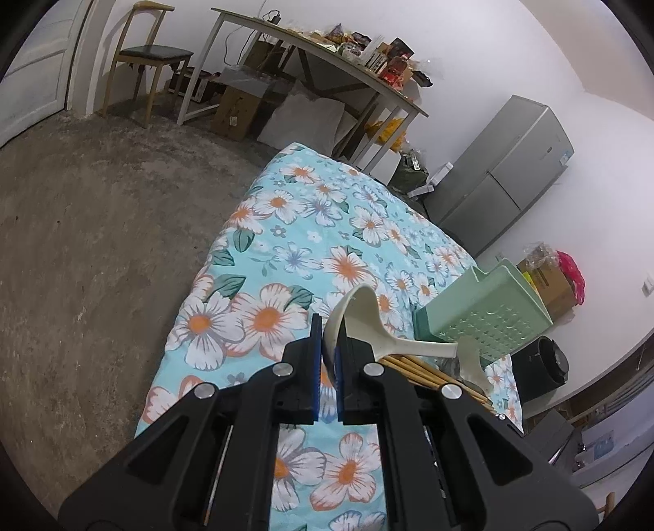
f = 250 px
the point at (373, 227) distance to camera (cm) = 36.1
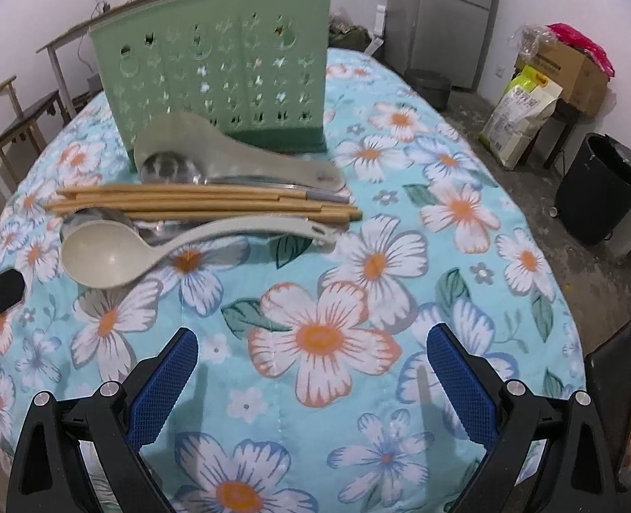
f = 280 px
the point at (102, 238) distance to camera (cm) = 14.6
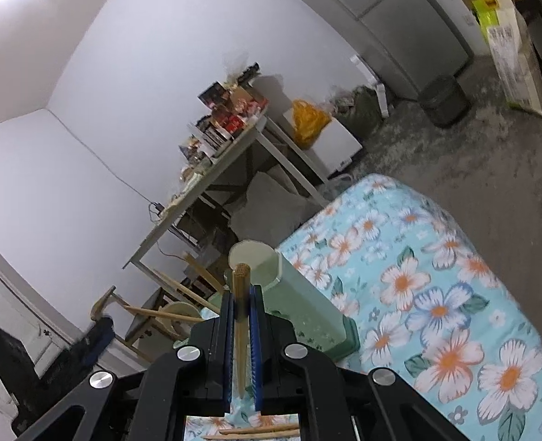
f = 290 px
the point at (400, 330) distance to camera (cm) = 26.9
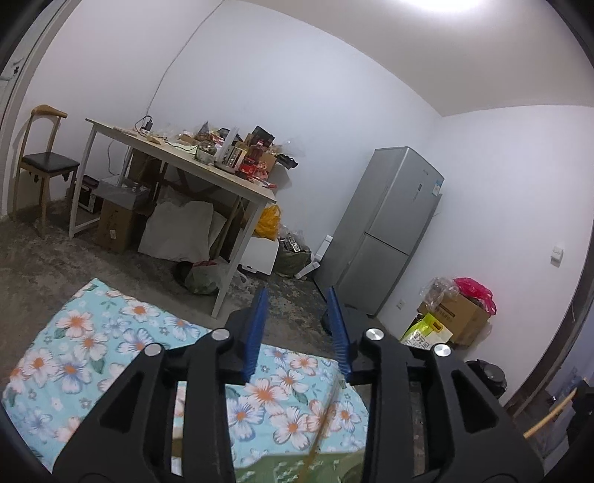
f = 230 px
the point at (324, 88) distance to camera (cm) = 209.1
